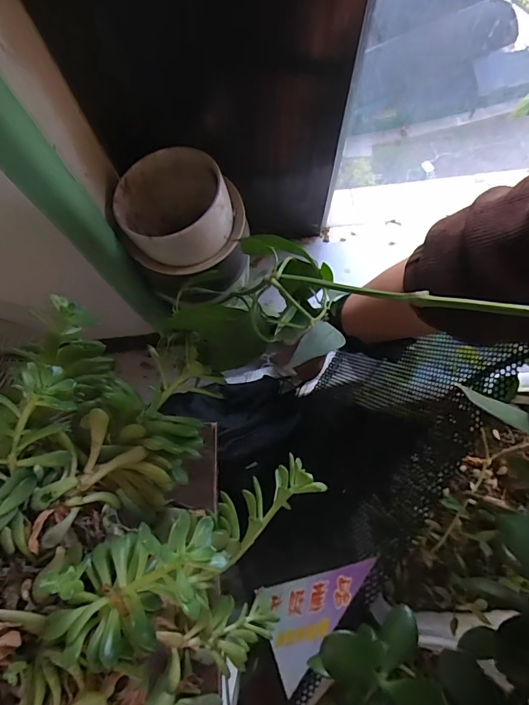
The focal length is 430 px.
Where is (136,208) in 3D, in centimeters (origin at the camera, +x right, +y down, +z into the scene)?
(-13.7, -15.4, 45.8)

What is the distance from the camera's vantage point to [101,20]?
1.392 feet

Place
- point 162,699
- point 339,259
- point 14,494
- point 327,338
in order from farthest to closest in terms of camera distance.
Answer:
point 339,259
point 162,699
point 14,494
point 327,338

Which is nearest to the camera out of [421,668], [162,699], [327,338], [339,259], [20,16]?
[327,338]

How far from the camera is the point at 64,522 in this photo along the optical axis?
219 millimetres

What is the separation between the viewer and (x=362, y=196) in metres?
0.852

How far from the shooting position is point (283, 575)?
1.616 ft

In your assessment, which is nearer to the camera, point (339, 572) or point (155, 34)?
point (339, 572)

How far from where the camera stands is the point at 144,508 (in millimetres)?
252

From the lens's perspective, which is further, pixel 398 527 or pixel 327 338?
pixel 398 527

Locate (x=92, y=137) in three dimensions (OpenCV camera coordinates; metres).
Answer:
(-0.163, -0.205, 0.407)

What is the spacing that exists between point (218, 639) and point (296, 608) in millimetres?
134

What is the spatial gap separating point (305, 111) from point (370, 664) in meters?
0.652

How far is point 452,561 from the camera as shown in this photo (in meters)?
0.496

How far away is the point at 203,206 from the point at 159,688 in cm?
44.6

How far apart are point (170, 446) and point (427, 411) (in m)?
0.385

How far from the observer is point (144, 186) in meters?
0.455

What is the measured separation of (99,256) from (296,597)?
0.361 meters

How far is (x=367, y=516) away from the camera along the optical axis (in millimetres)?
493

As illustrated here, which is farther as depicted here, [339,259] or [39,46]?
[339,259]

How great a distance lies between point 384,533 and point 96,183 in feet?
1.565

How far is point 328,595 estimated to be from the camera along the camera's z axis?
35.3cm

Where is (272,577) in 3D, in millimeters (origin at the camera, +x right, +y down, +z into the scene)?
(9, 255, 486)
